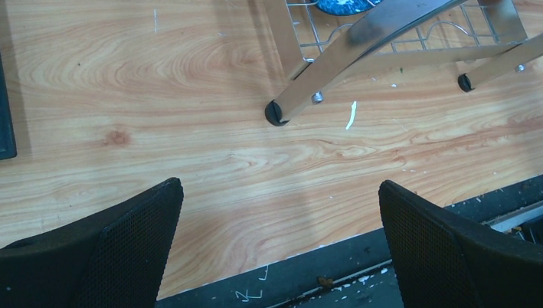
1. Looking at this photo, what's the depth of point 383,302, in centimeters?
29 centimeters
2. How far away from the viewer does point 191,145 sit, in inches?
10 inches
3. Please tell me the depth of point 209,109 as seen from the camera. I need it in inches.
11 inches
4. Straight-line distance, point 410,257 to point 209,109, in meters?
0.20 meters
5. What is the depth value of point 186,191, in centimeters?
25 centimeters
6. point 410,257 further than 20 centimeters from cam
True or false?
False
